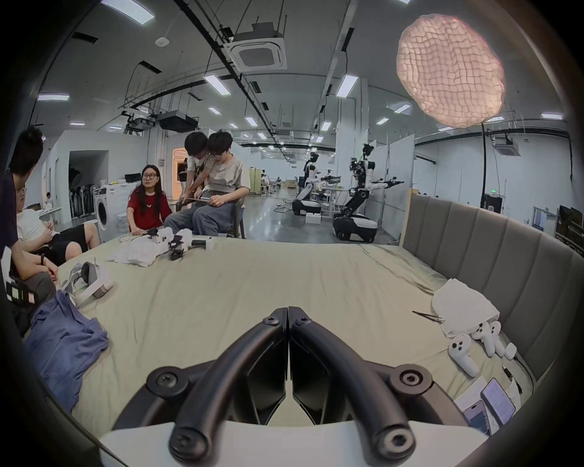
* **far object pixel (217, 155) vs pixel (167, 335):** pixel (217, 155)
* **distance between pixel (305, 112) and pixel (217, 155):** 664 cm
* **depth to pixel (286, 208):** 477 cm
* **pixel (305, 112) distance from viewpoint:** 610 cm
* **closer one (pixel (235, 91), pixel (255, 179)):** pixel (235, 91)
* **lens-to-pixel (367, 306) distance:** 47 cm
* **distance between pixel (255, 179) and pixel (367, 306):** 714 cm
